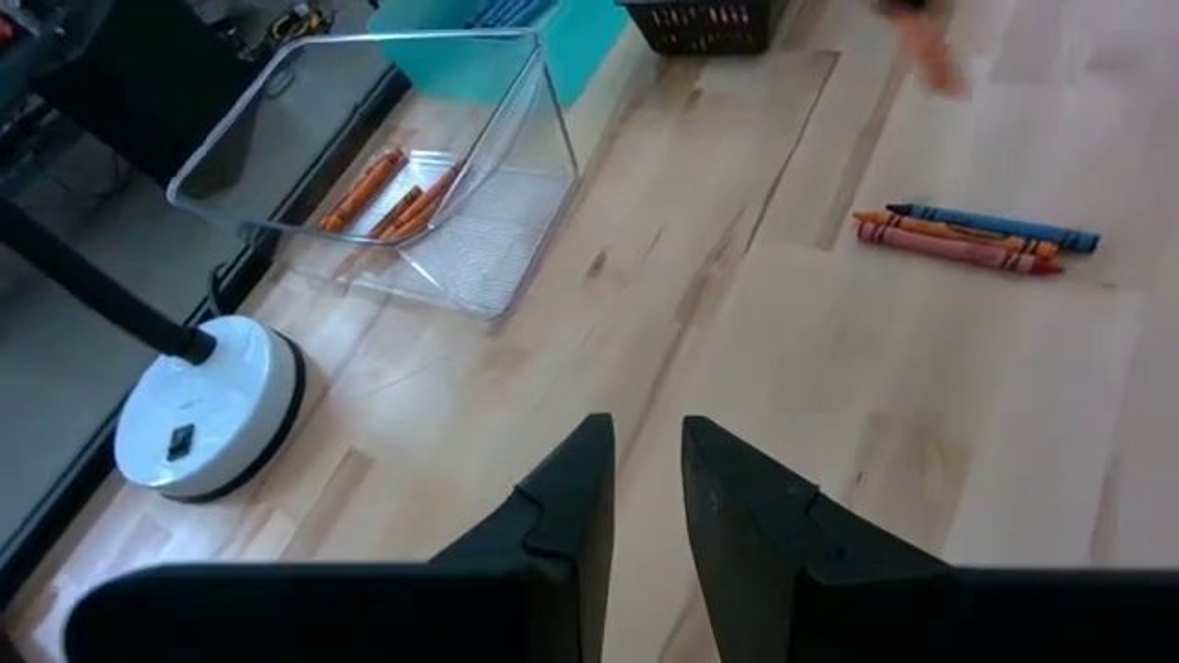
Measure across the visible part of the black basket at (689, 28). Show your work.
Physical size ≈ 9.3 cm
Edges: (638, 27), (774, 27)
Size in pixels = 774 − 638 = 136 px
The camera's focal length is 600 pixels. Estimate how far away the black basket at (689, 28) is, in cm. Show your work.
Depth = focal length × physical size ÷ size in pixels = 600 × 9.3 ÷ 136 = 41.0 cm
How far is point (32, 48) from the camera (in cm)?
193.2
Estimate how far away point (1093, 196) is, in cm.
28.7
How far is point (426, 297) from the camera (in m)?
0.405
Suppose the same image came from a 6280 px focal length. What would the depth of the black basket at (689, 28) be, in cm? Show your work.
Depth = focal length × physical size ÷ size in pixels = 6280 × 9.3 ÷ 136 = 429.4 cm
